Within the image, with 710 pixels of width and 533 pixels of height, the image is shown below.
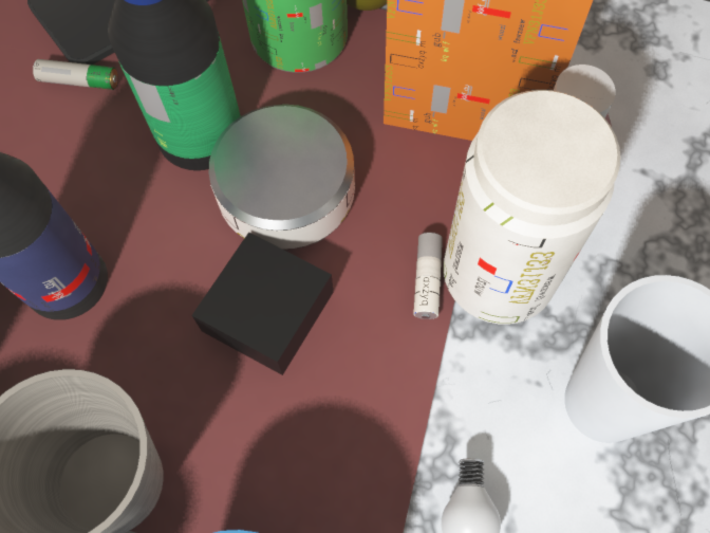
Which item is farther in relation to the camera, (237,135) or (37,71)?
(37,71)

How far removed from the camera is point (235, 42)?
21.13 inches

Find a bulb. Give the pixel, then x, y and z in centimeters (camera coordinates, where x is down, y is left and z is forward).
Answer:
(470, 503), at (11.9, -5.8, 39.1)

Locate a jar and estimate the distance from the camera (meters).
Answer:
[528,203], 0.325 meters

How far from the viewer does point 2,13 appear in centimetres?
54.9

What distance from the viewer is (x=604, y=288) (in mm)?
465

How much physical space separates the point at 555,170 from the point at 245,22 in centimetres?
29.5

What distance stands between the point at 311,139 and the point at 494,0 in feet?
0.448

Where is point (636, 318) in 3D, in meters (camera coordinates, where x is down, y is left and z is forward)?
(0.026, -0.141, 0.384)

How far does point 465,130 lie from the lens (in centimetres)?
49.4

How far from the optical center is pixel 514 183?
1.080 feet

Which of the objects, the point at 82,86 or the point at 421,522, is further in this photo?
the point at 82,86

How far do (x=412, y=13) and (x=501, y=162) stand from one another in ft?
0.393

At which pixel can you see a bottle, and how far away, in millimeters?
(10, 222), 363 millimeters

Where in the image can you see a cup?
(61, 459)

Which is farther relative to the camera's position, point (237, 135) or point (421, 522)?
point (237, 135)

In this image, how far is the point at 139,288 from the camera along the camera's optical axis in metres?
0.468

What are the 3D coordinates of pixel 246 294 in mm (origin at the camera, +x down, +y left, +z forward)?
(15, 59, 435)

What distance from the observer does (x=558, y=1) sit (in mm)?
376

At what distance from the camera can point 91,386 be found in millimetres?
373

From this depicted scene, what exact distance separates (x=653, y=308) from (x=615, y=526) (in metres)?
0.125
